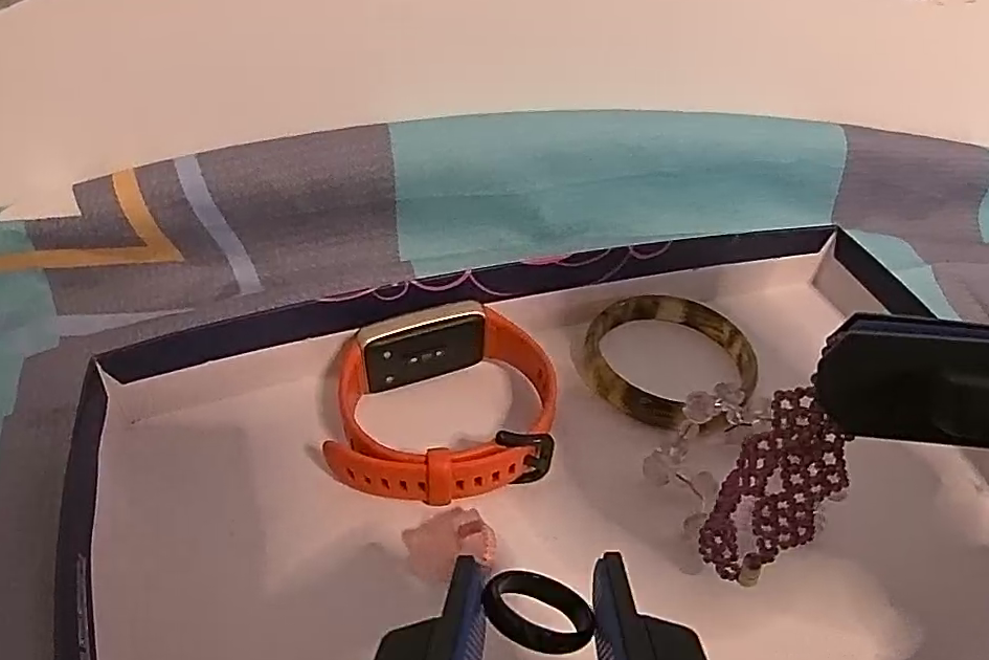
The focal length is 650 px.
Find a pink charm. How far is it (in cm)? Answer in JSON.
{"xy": [455, 532], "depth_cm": 16.4}
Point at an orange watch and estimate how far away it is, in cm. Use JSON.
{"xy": [398, 353], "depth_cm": 19.5}
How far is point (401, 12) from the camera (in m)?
0.224
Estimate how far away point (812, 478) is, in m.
0.127
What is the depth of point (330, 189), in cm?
25.0
